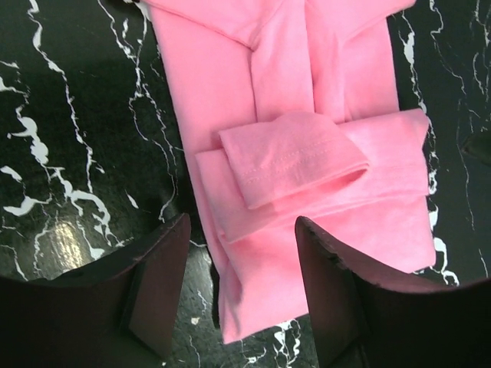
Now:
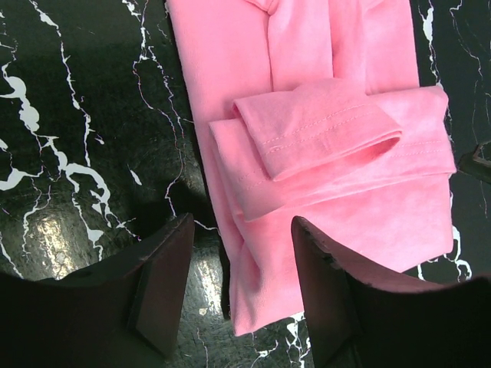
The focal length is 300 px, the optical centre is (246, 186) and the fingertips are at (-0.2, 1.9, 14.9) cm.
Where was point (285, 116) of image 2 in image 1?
[262, 149]
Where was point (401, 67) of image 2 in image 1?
[381, 91]
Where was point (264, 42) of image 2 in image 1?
[247, 76]
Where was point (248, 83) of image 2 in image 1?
[233, 114]
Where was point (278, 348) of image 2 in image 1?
[266, 355]
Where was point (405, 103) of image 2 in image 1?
[383, 129]
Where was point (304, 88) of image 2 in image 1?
[282, 121]
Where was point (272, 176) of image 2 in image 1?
[248, 205]
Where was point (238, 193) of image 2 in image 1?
[220, 219]
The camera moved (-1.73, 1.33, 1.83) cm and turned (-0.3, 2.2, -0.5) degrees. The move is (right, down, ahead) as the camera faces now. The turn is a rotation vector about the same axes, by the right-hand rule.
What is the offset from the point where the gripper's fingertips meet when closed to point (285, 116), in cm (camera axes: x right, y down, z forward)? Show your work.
In image 1: (262, 149)
Lens distortion: small
Corrected for the turn = (262, 149) rotated by (0.3, -2.2, 0.5) degrees = (251, 148)
Disparity in x = 251 - 285 = -34 px
Pixels from centre = 251 - 246 = 5 px
Depth = (focal length * move right - pixels from centre * move ahead) / disparity = (300 * (-1.73) - 5 * 1.83) / (-34) = (-519 - 9.15) / (-34) = -528.15 / (-34) = 15.5 cm
Right of the camera = (x - centre x) * depth / focal length = (285 - 246) * 15.5 / 300 = 2.0 cm
Down from the camera = (y - centre y) * depth / focal length = (116 - 186) * 15.5 / 300 = -3.6 cm
From the fingertips = (right, down, depth) - fingertips = (2.0, -3.6, 15.5) - (-0.2, 1.9, 14.9) = (2.2, -5.5, 0.6) cm
Would closing now pinch that exact spot? no
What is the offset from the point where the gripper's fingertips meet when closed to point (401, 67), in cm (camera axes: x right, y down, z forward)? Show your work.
In image 1: (381, 91)
Lens distortion: small
Corrected for the turn = (381, 91) rotated by (0.3, -2.2, 0.5) degrees = (368, 92)
Disparity in x = 368 - 401 = -33 px
Pixels from centre = 368 - 246 = 122 px
Depth = (focal length * move right - pixels from centre * move ahead) / disparity = (300 * (-1.73) - 122 * 1.83) / (-33) = (-519 - 223.26) / (-33) = -742.26 / (-33) = 22.5 cm
Right of the camera ~ 11.8 cm
Down from the camera ~ -9.1 cm
From the fingertips = (right, down, depth) - fingertips = (11.8, -9.1, 22.5) - (-0.2, 1.9, 14.9) = (12.0, -11.0, 7.6) cm
Would closing now pinch that exact spot? no
